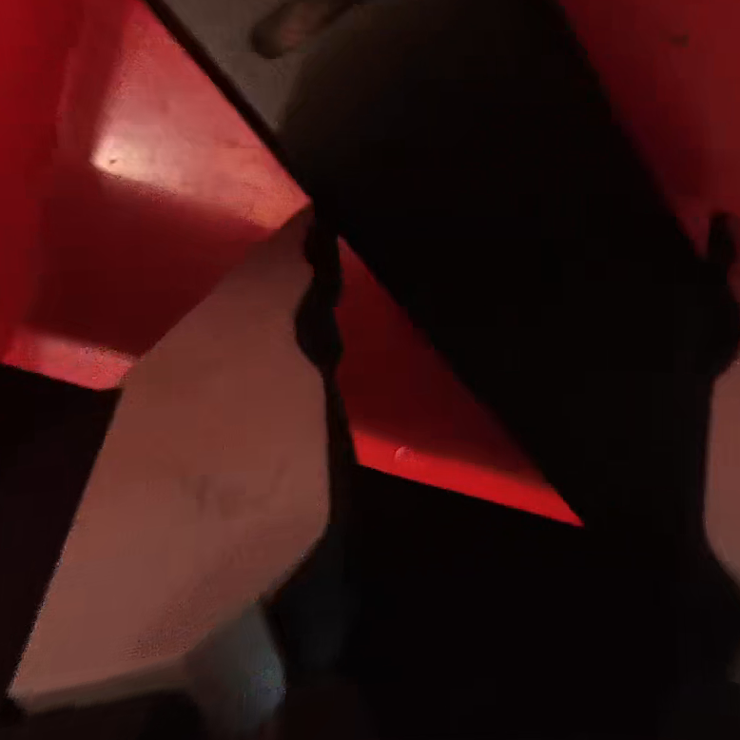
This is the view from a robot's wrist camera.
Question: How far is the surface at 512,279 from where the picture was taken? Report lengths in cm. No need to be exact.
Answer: 13 cm

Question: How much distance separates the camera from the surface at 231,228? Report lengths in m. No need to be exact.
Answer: 0.16 m

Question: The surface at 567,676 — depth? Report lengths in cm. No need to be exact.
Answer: 15 cm

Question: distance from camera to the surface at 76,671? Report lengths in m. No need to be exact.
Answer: 0.07 m

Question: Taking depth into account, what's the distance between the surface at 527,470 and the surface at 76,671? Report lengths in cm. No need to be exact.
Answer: 13 cm

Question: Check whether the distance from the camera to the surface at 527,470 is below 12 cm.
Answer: nope

